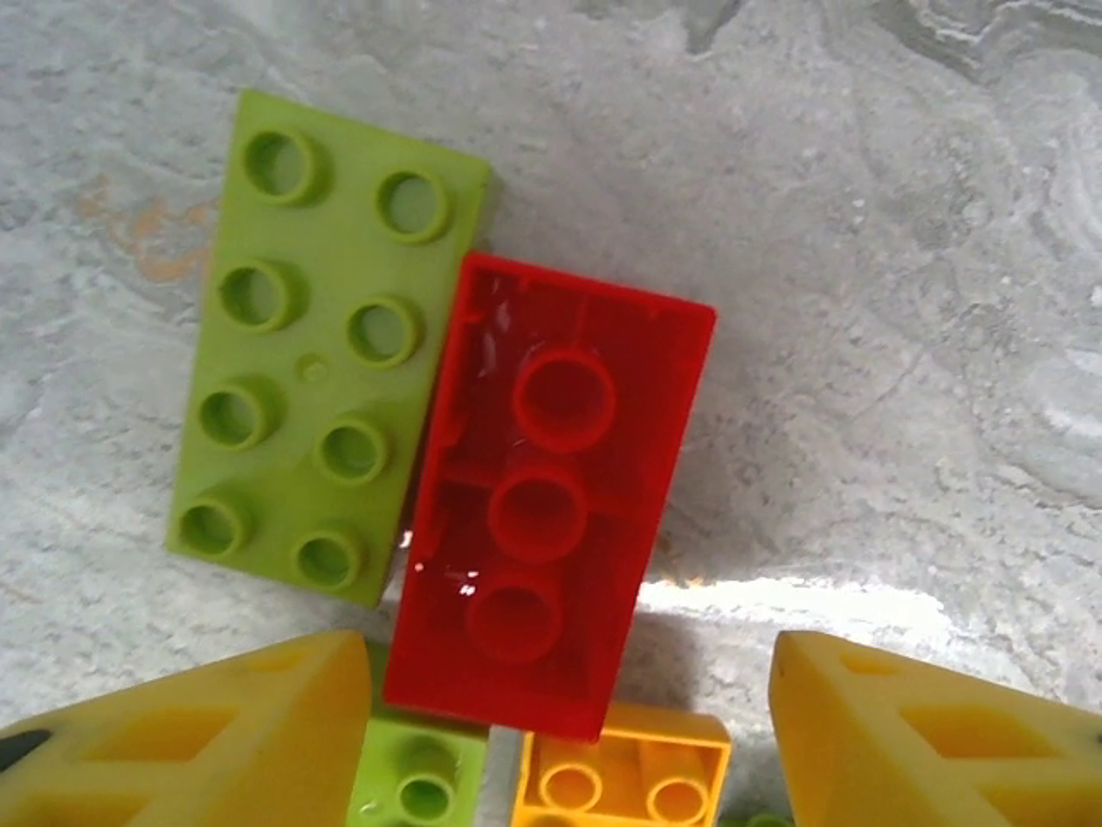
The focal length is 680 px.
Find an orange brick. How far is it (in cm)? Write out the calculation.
Pixel: (622, 786)
Endpoints: (520, 764), (727, 764)
Size in the image = 727 - 520 = 207 px
Real size ≈ 3.2 cm
Depth = focal length × real size / size in the image = 680 × 3.2 / 207 = 10.5 cm
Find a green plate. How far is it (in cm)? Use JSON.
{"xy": [317, 345], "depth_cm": 8.6}
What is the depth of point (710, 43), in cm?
9.6
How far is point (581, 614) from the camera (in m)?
0.096
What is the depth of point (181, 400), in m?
0.109
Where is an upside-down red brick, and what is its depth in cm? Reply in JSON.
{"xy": [550, 491], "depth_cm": 9.4}
